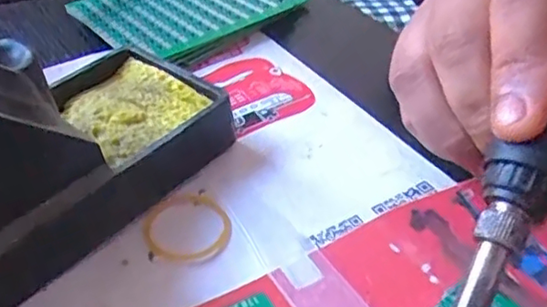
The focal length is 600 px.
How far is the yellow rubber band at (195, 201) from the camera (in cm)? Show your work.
Opposite edges: (141, 227), (231, 227)
Actual size: about 3.3 cm
Size in the image = 231 - 141 = 90 px
Depth = focal length * actual size / size in the image = 600 * 3.3 / 90 = 22.0 cm
